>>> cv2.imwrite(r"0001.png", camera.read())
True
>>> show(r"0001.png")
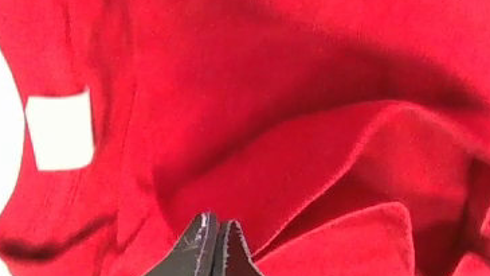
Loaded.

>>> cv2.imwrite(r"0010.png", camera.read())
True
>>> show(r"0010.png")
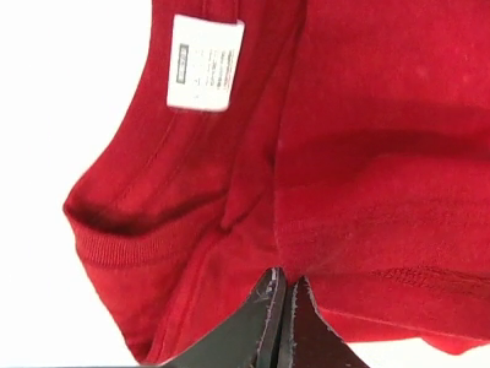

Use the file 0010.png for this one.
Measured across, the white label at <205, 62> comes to 20 mm.
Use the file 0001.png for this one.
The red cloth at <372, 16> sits 171 mm from the camera.
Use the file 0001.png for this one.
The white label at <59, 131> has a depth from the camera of 188 mm.
